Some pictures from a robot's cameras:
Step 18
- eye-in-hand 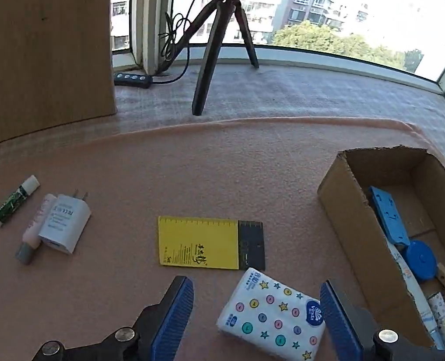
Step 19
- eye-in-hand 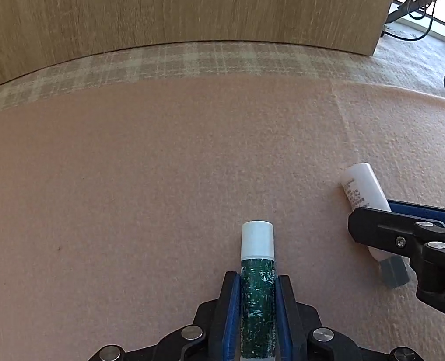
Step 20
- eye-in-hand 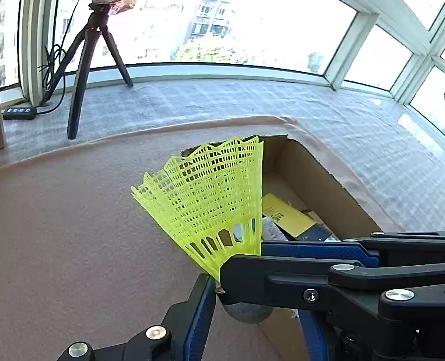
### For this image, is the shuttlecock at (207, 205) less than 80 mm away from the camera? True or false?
False

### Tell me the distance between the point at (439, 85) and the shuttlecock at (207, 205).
Approximately 1673 mm

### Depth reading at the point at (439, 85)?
Approximately 1101 mm

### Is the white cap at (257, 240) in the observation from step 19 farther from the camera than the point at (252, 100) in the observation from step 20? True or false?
False

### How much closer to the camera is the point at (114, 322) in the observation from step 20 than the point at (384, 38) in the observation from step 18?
327 mm

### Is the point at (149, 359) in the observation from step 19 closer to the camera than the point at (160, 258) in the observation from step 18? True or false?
True

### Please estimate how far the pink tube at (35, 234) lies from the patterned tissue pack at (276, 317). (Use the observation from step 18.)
Approximately 221 mm

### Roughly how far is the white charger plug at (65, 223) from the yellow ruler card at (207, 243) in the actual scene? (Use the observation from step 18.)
Approximately 132 mm

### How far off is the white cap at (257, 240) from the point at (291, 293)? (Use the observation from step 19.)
Approximately 31 mm

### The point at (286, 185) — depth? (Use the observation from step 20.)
Approximately 381 mm

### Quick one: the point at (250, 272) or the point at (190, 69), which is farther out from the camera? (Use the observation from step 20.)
The point at (190, 69)

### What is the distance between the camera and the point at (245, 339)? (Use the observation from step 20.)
Approximately 216 mm

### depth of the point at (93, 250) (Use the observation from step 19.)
Approximately 128 mm

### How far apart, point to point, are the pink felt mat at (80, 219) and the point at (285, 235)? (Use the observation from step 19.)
Approximately 114 mm

